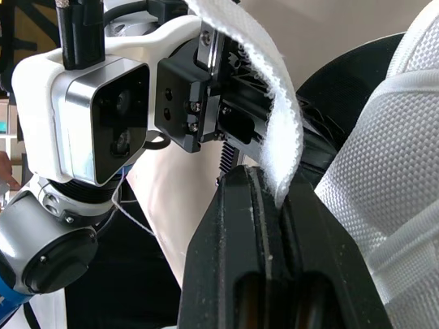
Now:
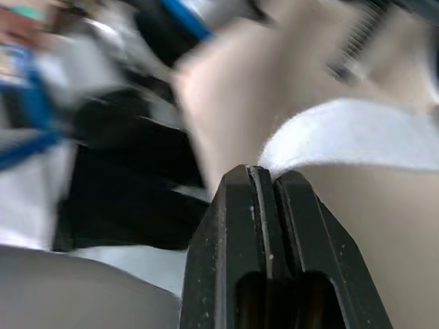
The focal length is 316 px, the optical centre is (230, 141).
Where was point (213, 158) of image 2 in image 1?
[173, 252]
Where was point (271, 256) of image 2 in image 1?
on the gripper
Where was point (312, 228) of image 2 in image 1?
on the gripper
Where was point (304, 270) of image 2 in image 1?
on the gripper
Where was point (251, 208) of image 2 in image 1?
on the gripper
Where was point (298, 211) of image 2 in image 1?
on the gripper
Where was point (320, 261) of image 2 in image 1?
on the gripper
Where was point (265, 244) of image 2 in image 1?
on the gripper
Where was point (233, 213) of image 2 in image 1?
on the gripper
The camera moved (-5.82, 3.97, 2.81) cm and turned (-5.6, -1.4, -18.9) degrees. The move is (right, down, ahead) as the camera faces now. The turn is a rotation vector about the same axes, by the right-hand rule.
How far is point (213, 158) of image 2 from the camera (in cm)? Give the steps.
Same point in image 1: (173, 252)
Lens distortion: small
With the camera's turn undone = (173, 252) rotated by (5.6, 1.4, 18.9) degrees = (155, 196)
Shift in x = 155 − 213 = -58 px
Pixels from centre = 155 − 230 = -75 px
Depth = (focal length × move right − pixels from centre × move ahead) / shift = (316 × (-5.82) − (-75) × 2.81) / (-58) = (-1839.12 − (-210.75)) / (-58) = -1628.37 / (-58) = 28.1 cm
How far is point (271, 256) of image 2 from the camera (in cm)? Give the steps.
Same point in image 1: it moves with the camera, so can't triangulate
Depth by eye ≈ 5.9 cm
